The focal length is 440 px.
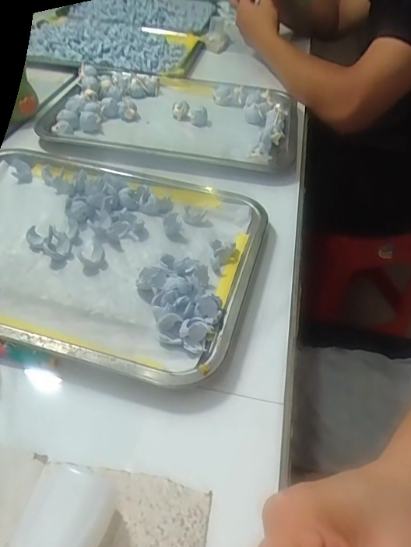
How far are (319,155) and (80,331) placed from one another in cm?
66.5

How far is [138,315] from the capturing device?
14.69 inches

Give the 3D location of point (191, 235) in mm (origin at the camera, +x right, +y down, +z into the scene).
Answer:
(-15, -40, 469)

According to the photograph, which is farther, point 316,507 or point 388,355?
point 388,355

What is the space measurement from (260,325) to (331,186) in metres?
0.639

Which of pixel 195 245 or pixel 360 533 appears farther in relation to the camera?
pixel 195 245

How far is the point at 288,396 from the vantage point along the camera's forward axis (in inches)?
13.64

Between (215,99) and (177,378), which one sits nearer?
(177,378)

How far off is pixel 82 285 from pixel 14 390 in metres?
0.111

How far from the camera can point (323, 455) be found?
698mm

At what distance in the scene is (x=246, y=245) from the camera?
1.472ft

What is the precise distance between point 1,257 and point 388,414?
70.0 centimetres

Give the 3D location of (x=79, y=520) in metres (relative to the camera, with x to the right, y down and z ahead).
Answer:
(-0.069, 0.135, 0.240)

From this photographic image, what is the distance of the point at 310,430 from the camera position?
72.8 cm

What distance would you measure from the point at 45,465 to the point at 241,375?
0.154m

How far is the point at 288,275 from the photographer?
43.1cm

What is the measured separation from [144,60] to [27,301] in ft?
1.932

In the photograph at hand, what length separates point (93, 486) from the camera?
25.5cm

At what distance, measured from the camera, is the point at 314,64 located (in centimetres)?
69.7

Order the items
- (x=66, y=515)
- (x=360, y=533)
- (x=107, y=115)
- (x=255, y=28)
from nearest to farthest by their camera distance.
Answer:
(x=360, y=533) < (x=66, y=515) < (x=107, y=115) < (x=255, y=28)

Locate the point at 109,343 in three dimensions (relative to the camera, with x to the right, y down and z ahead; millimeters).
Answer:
(-79, 57, 359)

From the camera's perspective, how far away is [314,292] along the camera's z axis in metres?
1.285

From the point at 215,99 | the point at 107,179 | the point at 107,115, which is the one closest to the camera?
the point at 107,179
